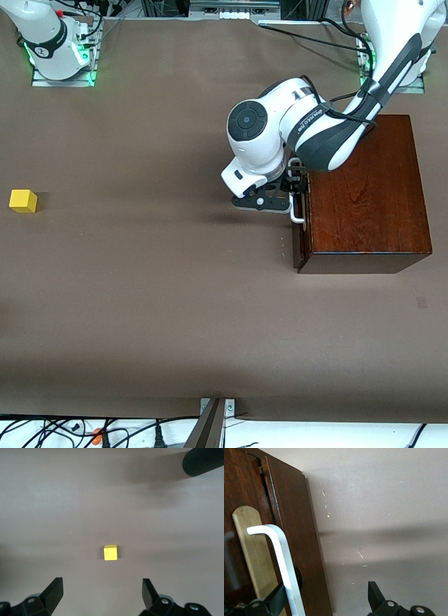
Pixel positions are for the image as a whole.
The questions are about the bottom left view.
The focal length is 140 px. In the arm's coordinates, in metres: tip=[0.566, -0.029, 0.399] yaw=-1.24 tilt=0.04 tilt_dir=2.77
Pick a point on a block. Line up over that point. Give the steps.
Block: pixel (110, 552)
Where the gripper would land: (112, 532)
Gap right in the picture ≈ -0.004 m
Gap up in the picture ≈ -0.068 m
Picture right, in the arm's axes = (cos(yaw), sin(yaw)) = (cos(-1.24), sin(-1.24)) = (0.325, -0.946)
Picture up, in the arm's axes = (-sin(yaw), cos(yaw)) = (0.946, 0.325)
Move = gap right · picture right + gap up · picture up = -0.004 · (0.325, -0.946) + (-0.068) · (0.946, 0.325) = (-0.066, -0.018) m
Target = tip + move = (0.566, -0.029) + (-0.066, -0.018) = (0.500, -0.047) m
Distance to move = √((-0.066)² + (-0.018)²) = 0.068 m
Lined up before the move (within 0.02 m)? 0.068 ≥ 0.02, so no
